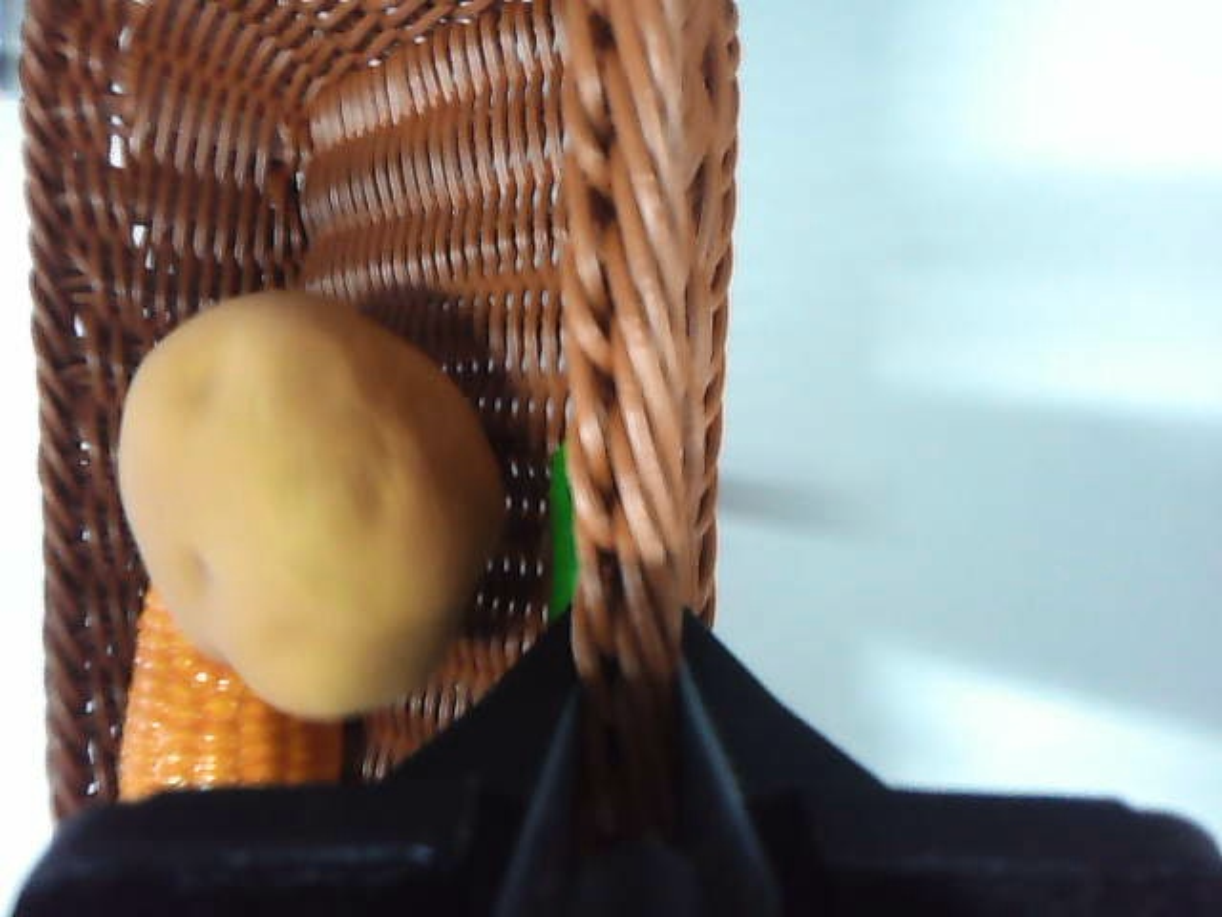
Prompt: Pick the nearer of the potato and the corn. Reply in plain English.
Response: Closer: the potato

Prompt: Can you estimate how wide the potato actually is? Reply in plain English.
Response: That'd be about 7.3 centimeters.

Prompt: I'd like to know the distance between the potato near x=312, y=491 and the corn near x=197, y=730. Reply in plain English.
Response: Looks like 7.3 centimeters.

